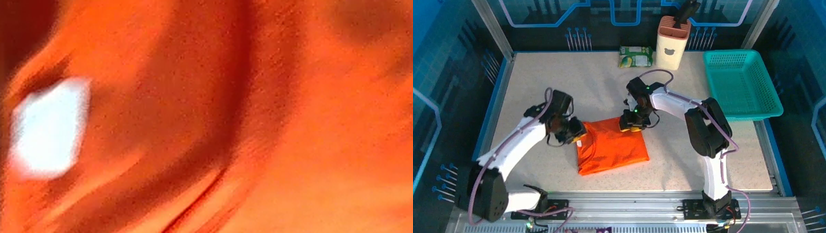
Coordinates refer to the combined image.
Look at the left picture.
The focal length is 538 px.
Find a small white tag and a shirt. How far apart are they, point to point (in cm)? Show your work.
Small white tag: pixel (48, 126), depth ~ 13.9 cm
Shirt: pixel (313, 54), depth ~ 16.0 cm
Offset in the image plane ~ 7.6 cm
Depth offset = 16.0 - 13.9 = 2.1 cm
Straight-line distance = sqrt(offset in the image plane**2 + depth offset**2) = sqrt(7.6**2 + 2.1**2) = 7.9 cm
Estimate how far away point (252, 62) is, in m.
0.159
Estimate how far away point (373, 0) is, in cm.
16.8
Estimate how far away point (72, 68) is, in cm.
13.7
